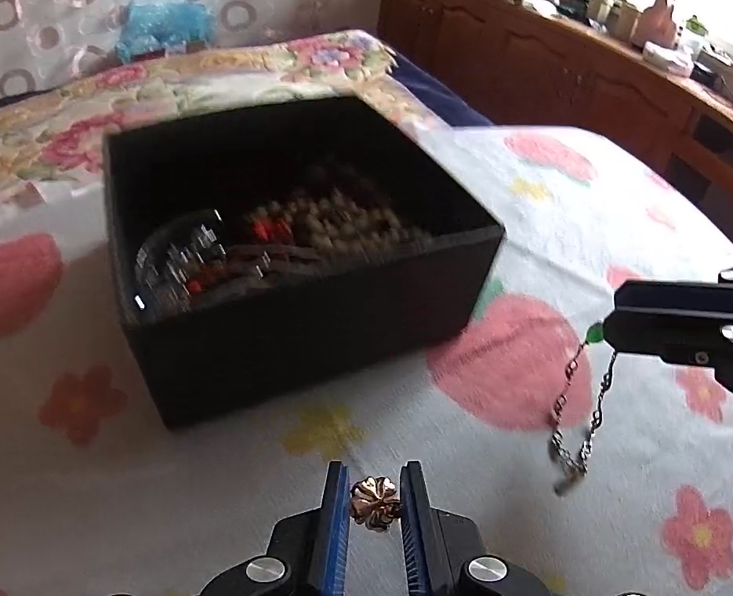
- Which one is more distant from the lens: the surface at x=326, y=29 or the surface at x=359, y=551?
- Probably the surface at x=326, y=29.
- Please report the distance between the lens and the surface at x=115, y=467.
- That's 14.1 centimeters.
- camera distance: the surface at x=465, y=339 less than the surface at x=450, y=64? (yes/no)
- Yes
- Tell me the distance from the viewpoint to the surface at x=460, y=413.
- About 17.5 centimeters.
